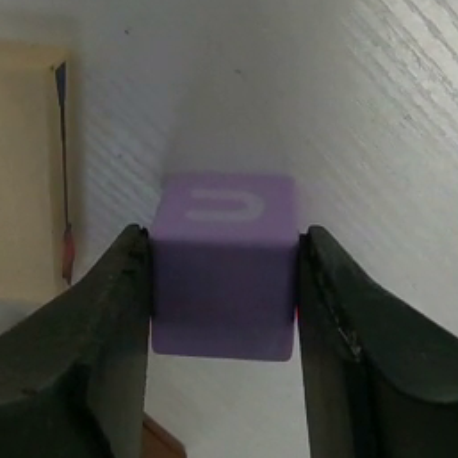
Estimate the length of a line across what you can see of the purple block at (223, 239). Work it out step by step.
Actual size ≈ 4.0 cm
Edges: (220, 356), (226, 174)
Size in the image = √((226 − 220)² + (356 − 174)²) = 182 px
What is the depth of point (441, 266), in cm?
16.8
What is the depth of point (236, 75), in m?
0.154
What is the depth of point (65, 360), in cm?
7.9
